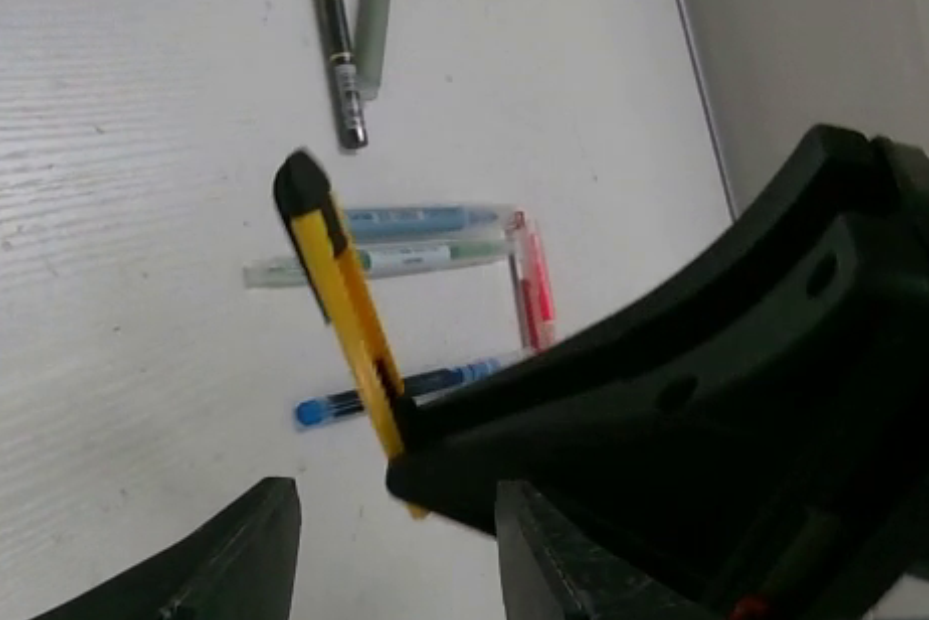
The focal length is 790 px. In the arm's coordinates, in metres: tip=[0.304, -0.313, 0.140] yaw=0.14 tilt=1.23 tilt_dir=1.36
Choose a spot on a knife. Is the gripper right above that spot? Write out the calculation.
Knife: at (346, 317)
Spot straight below the gripper: (112, 521)
Offset right in the image ~ 0.006 m
Offset up in the image ~ 0.042 m
Image right, in the arm's axes = (cos(yaw), sin(yaw)) = (cos(0.14), sin(0.14)) = (0.990, 0.140)
Image up, in the arm's axes = (-sin(yaw), cos(yaw)) = (-0.140, 0.990)
Move = offset right * image right + offset up * image up = 0.006 * (0.990, 0.140) + 0.042 * (-0.140, 0.990) = (0.000, 0.042) m
New position = tip + move = (0.304, -0.313) + (0.000, 0.042) = (0.304, -0.271) m
Length of the move = sqrt(0.000**2 + 0.042**2) = 0.042 m
Lined up (within 0.02 m)? 0.042 >= 0.02, so no
